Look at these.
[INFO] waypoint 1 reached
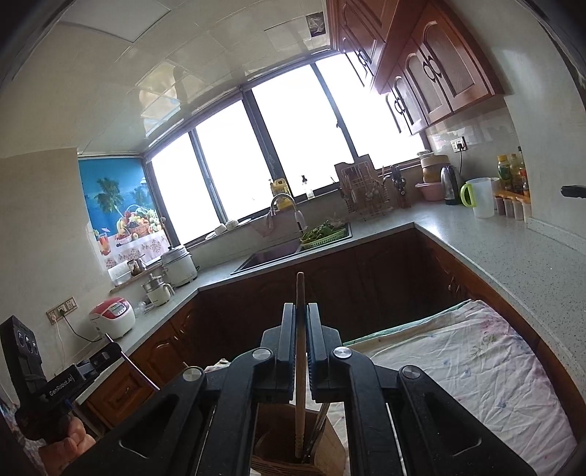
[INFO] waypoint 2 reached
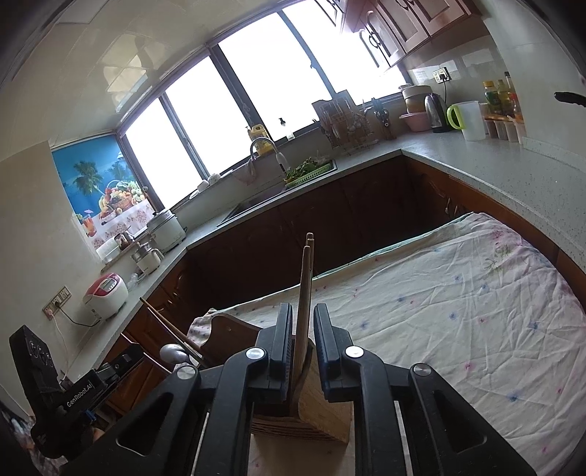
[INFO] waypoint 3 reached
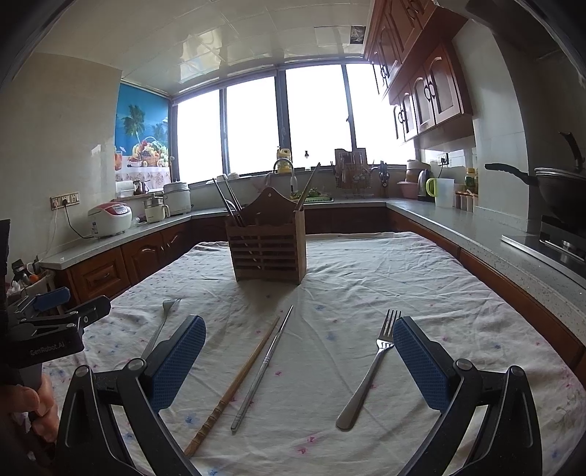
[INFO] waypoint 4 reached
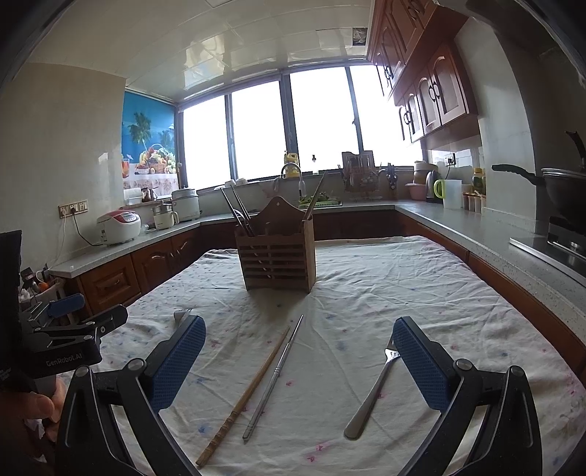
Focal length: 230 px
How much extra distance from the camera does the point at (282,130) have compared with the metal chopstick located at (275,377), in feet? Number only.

6.0

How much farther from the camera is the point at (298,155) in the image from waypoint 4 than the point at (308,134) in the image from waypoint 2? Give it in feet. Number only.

2.0

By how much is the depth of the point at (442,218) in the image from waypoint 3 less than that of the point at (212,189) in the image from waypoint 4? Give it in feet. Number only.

5.1

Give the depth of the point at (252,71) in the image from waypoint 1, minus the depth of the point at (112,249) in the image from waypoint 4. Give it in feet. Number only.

1.6

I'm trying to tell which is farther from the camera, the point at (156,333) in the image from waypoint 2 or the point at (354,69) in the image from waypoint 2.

point at (354,69) in the image from waypoint 2

